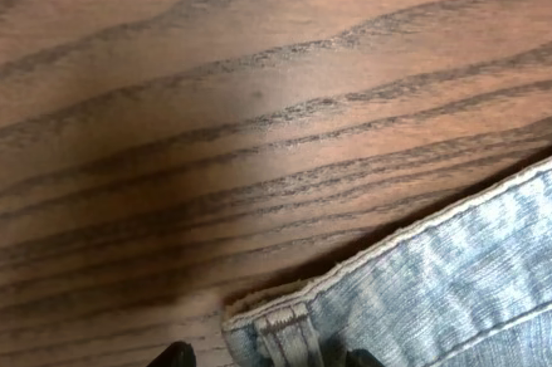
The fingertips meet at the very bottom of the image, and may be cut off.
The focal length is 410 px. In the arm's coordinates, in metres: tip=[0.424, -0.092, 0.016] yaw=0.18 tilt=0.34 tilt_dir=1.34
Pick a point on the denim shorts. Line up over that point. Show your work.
Denim shorts: pixel (507, 301)
Where the gripper would land: (261, 336)
Gap right in the image ≈ 0.078 m
Gap up in the image ≈ 0.005 m
Image right, in the arm's axes = (cos(yaw), sin(yaw)) = (cos(0.18), sin(0.18)) = (0.984, 0.179)
Image up, in the arm's axes = (-sin(yaw), cos(yaw)) = (-0.179, 0.984)
Move = gap right * image right + gap up * image up = 0.078 * (0.984, 0.179) + 0.005 * (-0.179, 0.984) = (0.076, 0.019) m
Target = tip + move = (0.424, -0.092) + (0.076, 0.019) = (0.500, -0.073) m
Length of the move = sqrt(0.076^2 + 0.019^2) = 0.078 m
Lined up to begin with (within 0.02 m)? 0.078 >= 0.02, so no
